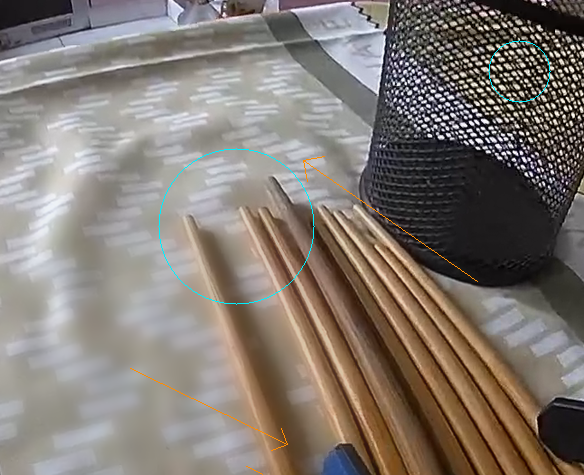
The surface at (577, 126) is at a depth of 0.15 m.
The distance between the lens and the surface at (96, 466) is 0.12 m.
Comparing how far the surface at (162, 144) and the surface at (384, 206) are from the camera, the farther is the surface at (162, 144).
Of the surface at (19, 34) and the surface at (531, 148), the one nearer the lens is the surface at (531, 148).
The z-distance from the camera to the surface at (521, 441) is 0.13 m.
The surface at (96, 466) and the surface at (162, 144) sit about 0.15 m from each other.
